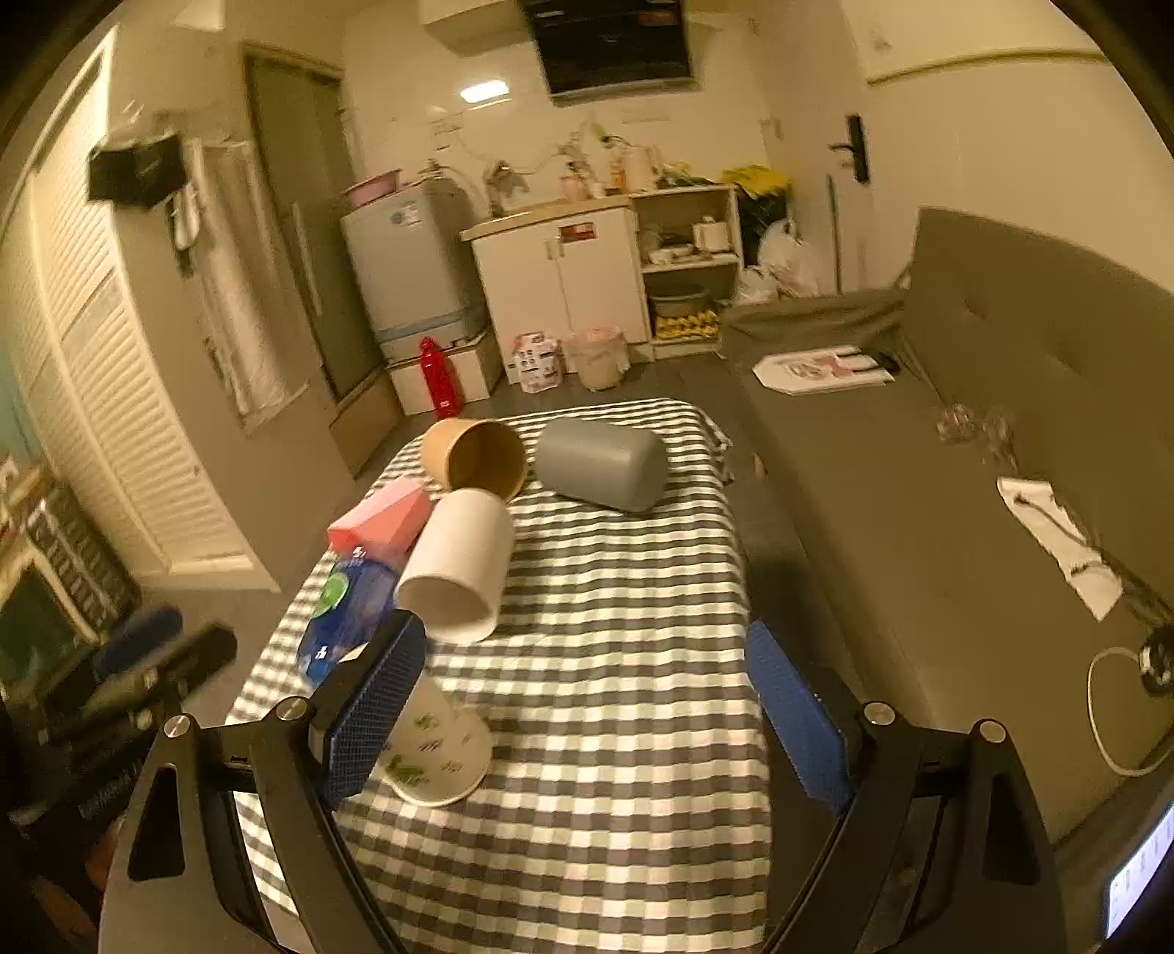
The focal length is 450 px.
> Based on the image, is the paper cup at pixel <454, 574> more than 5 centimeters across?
yes
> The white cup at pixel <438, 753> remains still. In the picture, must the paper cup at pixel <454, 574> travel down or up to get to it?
down
